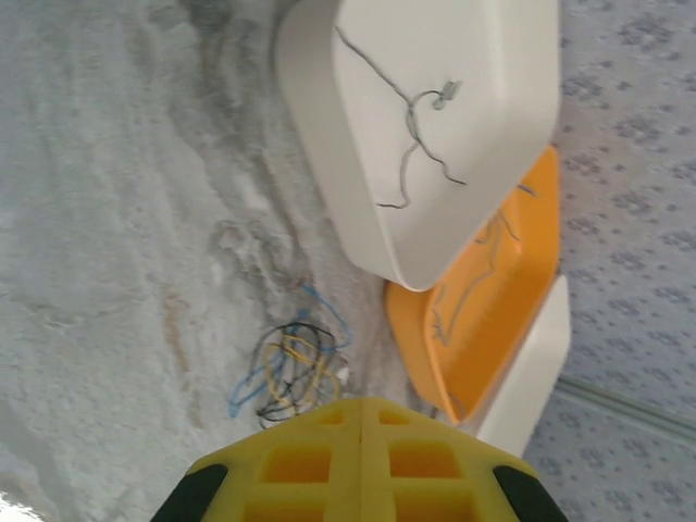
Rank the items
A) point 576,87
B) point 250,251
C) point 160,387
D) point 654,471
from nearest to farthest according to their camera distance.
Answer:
point 160,387 < point 250,251 < point 576,87 < point 654,471

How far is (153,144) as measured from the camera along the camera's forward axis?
0.262 m

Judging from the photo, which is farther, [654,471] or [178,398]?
[654,471]

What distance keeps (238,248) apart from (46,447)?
17.1 cm

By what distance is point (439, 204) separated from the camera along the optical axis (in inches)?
19.16

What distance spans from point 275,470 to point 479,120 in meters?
0.545

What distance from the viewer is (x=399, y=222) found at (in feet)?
1.497

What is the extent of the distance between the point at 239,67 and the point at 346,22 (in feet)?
0.363

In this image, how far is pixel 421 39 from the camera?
1.389ft

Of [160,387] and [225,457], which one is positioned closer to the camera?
[225,457]

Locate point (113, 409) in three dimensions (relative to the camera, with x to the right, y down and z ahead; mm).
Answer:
(-158, 98, 279)

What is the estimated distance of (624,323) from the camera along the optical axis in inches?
30.13

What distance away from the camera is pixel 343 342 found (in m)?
0.441

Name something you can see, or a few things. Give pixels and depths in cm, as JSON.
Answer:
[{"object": "orange tray", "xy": [511, 295], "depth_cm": 68.1}, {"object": "white tray", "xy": [500, 88], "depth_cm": 54.8}]

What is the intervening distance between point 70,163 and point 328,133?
15.8cm

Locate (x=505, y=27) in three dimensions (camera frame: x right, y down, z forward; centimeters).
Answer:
(18.2, -28.1, 50.7)

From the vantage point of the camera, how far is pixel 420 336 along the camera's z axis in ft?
1.420

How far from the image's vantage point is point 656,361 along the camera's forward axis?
30.93 inches
